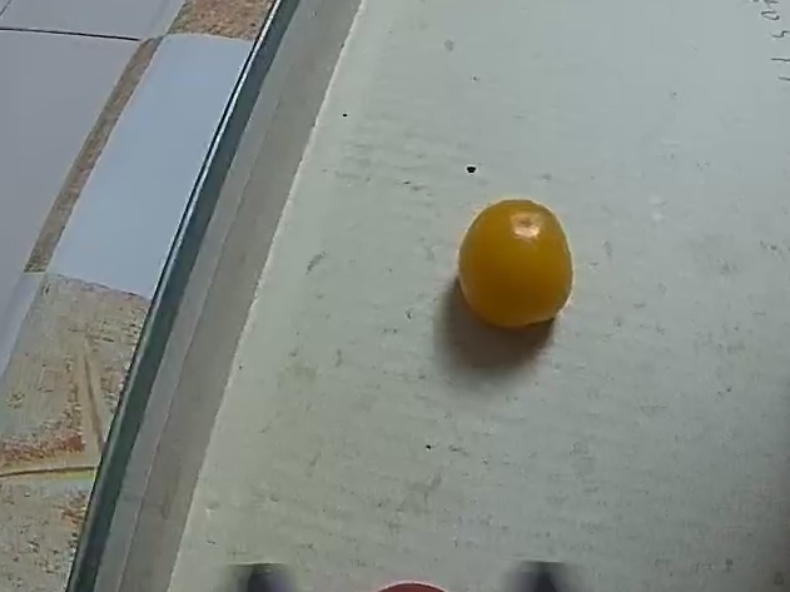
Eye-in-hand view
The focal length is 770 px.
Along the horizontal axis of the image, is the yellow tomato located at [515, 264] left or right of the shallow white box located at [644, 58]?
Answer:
Left
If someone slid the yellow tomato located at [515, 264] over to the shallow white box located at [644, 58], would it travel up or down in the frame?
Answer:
Up
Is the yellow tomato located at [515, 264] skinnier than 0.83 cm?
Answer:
No
